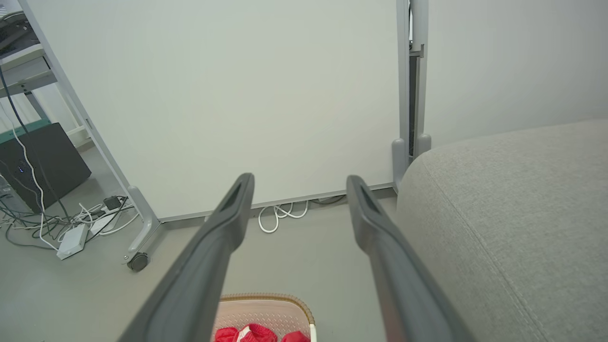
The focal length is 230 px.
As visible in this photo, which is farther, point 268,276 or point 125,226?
point 125,226

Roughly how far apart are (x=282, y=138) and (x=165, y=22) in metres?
0.44

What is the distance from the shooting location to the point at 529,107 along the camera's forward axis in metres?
0.66

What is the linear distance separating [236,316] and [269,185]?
431mm

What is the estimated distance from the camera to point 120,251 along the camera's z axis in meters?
0.93

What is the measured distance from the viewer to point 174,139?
0.76 m

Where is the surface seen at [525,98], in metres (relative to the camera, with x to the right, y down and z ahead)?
(0.653, -0.208, 0.651)

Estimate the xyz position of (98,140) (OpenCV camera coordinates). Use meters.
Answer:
(-0.692, -0.099, 0.767)

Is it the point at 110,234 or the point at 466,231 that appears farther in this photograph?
the point at 110,234

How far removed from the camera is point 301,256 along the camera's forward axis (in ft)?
2.37

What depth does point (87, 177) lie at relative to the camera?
6.135 ft

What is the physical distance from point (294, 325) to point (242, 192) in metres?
0.47

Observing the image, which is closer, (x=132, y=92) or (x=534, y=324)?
(x=534, y=324)

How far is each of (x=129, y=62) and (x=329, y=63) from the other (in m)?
0.57

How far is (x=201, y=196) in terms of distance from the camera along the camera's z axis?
872mm

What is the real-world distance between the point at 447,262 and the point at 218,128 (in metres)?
0.68

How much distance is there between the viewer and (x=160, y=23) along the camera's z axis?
599 mm

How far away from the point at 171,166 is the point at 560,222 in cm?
93.7

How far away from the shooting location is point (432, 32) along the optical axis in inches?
23.12

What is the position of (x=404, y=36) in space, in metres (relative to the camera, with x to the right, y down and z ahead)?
(0.268, -0.348, 0.597)

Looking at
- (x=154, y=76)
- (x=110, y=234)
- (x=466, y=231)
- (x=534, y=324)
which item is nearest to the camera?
(x=534, y=324)

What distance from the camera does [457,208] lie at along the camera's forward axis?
12.24 inches

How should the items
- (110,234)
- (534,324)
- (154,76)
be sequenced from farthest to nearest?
1. (110,234)
2. (154,76)
3. (534,324)
